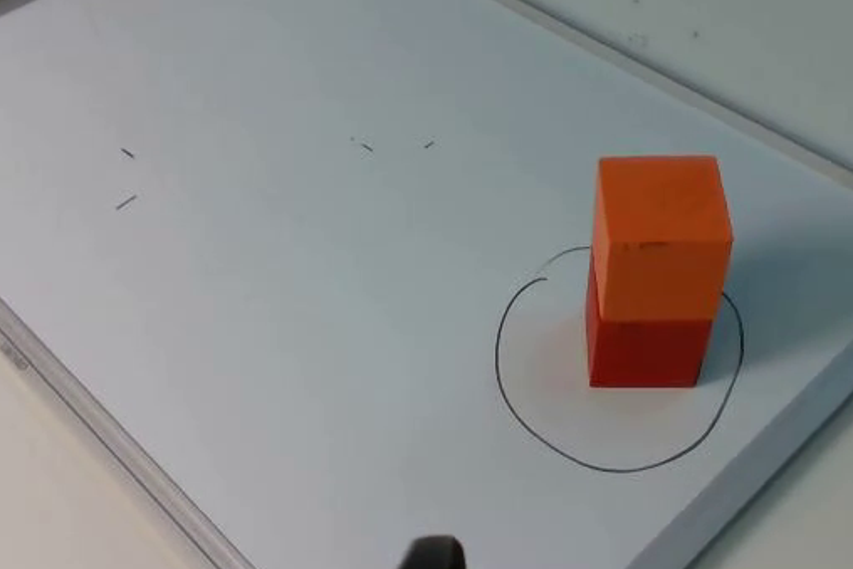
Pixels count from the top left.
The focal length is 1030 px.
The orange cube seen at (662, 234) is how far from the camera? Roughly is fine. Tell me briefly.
The estimated depth of the orange cube seen at (662, 234) from the camera is 0.41 m.
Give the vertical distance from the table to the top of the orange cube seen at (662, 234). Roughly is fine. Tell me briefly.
The top of the orange cube seen at (662, 234) is 0.11 m above the table.
